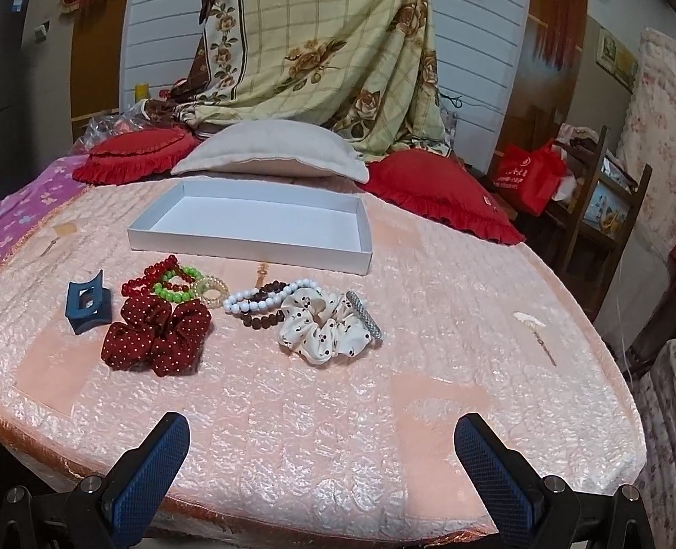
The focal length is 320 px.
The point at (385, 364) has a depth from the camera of 0.289 metres.
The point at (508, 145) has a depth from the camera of 1.256 metres.
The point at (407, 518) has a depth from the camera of 0.170 metres.
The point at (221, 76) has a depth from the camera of 1.025 metres.
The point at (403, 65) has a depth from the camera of 0.982 metres.
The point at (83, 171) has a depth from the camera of 0.616 metres.
